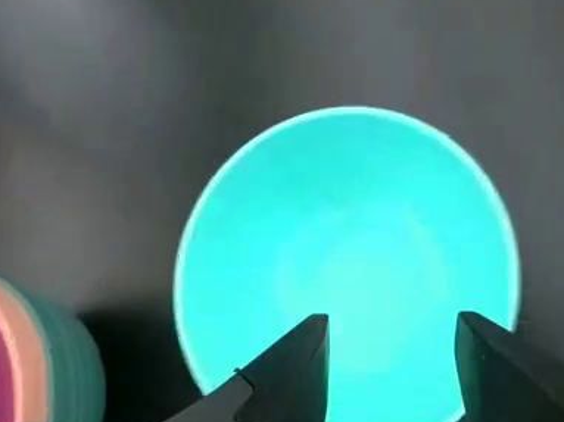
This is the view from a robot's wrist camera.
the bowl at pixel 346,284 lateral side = left
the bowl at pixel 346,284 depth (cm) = 26.3
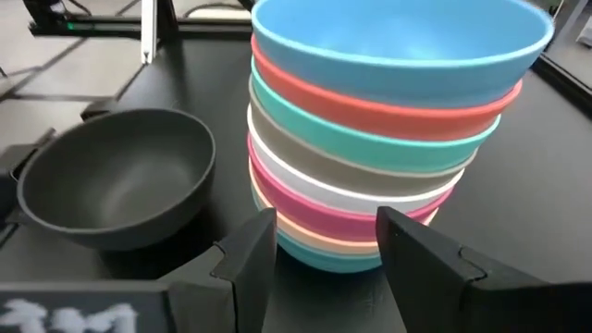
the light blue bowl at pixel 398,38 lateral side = right
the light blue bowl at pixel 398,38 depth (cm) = 22.8
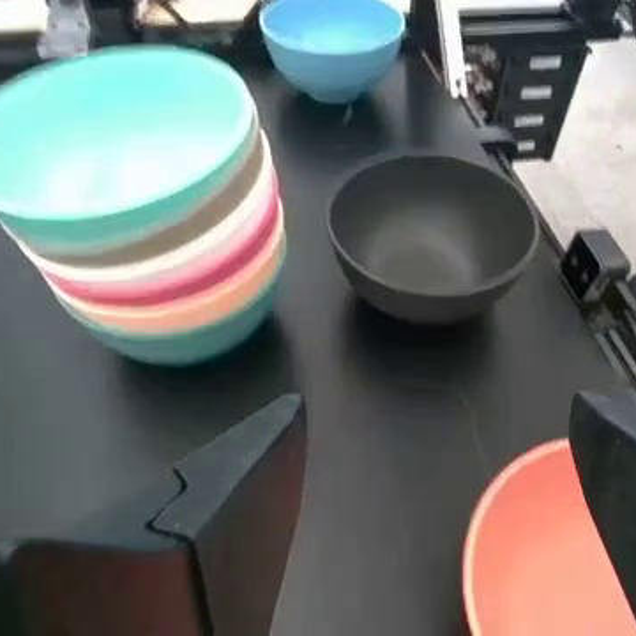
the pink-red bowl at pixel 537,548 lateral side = right
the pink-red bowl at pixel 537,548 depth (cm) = 31.0
